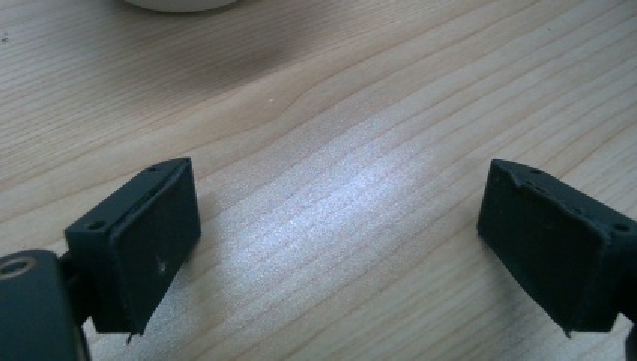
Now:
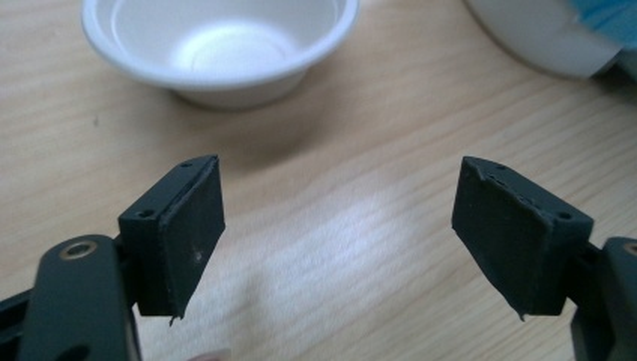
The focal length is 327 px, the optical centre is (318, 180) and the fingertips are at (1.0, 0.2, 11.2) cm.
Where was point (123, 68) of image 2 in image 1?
out of view
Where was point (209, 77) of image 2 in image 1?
out of view
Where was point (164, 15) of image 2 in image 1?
out of view
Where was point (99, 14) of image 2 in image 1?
out of view
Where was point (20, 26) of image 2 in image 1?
out of view
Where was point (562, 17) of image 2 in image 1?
out of view
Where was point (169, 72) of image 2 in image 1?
out of view
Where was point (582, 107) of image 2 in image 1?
out of view
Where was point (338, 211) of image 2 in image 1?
[333, 136]
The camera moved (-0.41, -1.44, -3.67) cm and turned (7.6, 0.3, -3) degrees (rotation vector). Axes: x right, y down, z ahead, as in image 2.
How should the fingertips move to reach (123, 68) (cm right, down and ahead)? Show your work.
In image 1: out of view, so can't triangulate
Depth ≈ 13.4 cm
Right of the camera = (x - centre x) × depth / focal length = (123 - 318) × 13.4 / 327 = -8.0 cm
Down from the camera = (y - centre y) × depth / focal length = (68 - 180) × 13.4 / 327 = -4.6 cm
Offset = (right, down, depth) - fingertips = (-8.0, -4.6, 13.4) - (1.0, 0.2, 11.2) = (-9.0, -4.8, 2.2) cm
Would closing now pinch that exact spot? no
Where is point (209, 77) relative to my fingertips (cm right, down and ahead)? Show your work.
In image 1: out of view, so can't triangulate
Depth ≈ 12.9 cm
Right of the camera = (x - centre x) × depth / focal length = (209 - 318) × 12.9 / 327 = -4.3 cm
Down from the camera = (y - centre y) × depth / focal length = (77 - 180) × 12.9 / 327 = -4.1 cm
Offset = (right, down, depth) - fingertips = (-4.3, -4.1, 12.9) - (1.0, 0.2, 11.2) = (-5.3, -4.3, 1.7) cm
Would closing now pinch that exact spot? no
